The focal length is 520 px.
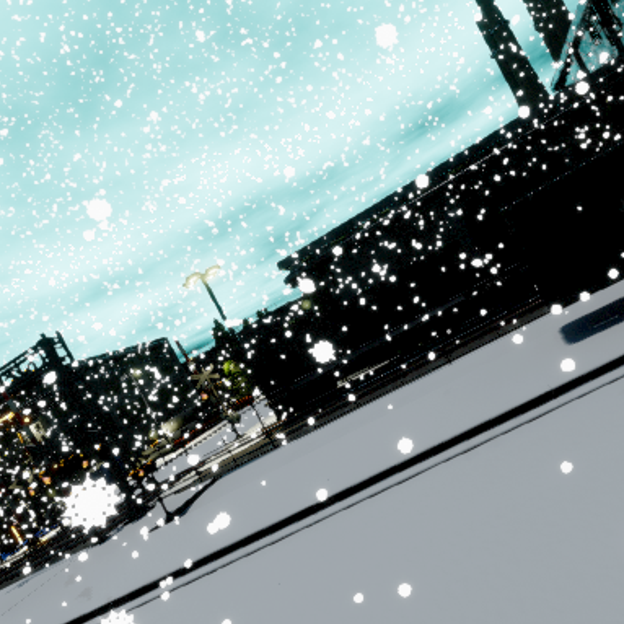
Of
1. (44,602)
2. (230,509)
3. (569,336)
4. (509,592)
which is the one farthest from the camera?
(44,602)

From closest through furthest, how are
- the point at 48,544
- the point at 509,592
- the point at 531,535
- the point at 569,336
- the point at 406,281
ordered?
the point at 509,592 < the point at 531,535 < the point at 569,336 < the point at 406,281 < the point at 48,544

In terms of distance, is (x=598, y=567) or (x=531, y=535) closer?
(x=598, y=567)

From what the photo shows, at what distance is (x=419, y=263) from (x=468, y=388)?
12.0m

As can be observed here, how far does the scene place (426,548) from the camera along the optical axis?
23.2 feet

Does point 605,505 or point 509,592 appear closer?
point 509,592

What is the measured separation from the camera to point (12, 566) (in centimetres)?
3545

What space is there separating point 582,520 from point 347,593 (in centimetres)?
334

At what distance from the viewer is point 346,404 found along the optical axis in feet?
72.4

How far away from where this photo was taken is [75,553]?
26.5m

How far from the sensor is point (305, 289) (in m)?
5.92

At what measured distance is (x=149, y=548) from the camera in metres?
16.3

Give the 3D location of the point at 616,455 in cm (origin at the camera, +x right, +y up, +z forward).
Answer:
(404, -190, 641)

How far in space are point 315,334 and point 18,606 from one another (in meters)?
15.4

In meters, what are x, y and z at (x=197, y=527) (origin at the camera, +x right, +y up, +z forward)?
(-3.10, -6.11, 15.36)

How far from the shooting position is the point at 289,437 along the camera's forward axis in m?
22.6

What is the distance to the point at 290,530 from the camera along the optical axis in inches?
431

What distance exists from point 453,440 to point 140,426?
217ft

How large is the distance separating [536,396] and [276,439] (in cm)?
1544

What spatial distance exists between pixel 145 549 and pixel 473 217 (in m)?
25.7

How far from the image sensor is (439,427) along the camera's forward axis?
11.3 meters

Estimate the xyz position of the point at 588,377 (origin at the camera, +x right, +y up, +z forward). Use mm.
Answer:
(5299, -1253, 9303)

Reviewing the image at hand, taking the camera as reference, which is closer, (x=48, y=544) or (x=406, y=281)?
(x=406, y=281)
